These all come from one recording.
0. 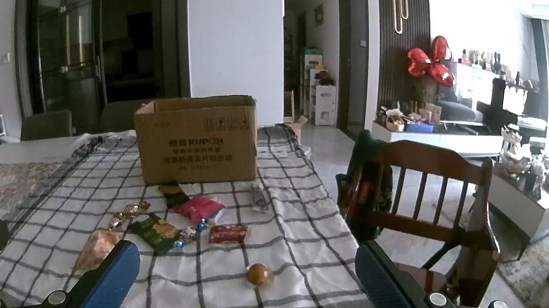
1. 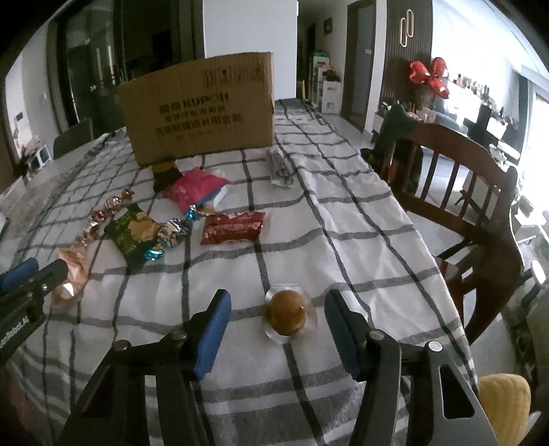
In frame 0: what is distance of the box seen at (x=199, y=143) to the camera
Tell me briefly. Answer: About 18.9 inches.
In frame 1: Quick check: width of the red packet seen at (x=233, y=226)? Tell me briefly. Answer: About 0.9 inches.
